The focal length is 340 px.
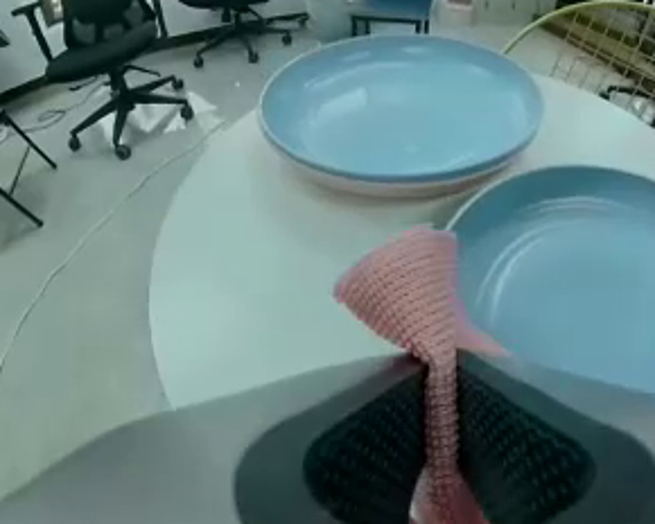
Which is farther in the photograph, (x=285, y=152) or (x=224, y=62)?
(x=224, y=62)

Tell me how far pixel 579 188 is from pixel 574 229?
0.102 feet

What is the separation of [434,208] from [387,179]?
50mm

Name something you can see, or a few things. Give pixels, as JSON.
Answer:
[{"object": "pink cloth", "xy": [412, 290]}]

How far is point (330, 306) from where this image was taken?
20.9 centimetres

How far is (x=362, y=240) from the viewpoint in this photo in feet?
0.753

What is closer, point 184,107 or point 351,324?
point 351,324

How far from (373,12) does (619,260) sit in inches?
60.19

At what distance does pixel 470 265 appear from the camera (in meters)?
0.200

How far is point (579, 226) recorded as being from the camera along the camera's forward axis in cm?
19.8

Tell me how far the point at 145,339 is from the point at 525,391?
3.775 feet

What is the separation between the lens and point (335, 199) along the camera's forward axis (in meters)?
0.253

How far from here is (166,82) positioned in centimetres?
172.0

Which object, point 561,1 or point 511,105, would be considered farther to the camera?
point 561,1

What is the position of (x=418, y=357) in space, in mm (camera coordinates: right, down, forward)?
(23, 26, 90)

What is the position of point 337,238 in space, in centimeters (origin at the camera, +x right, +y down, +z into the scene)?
(0.6, -1.6, 23.4)

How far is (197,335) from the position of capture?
215 mm

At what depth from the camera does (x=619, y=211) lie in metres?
0.190
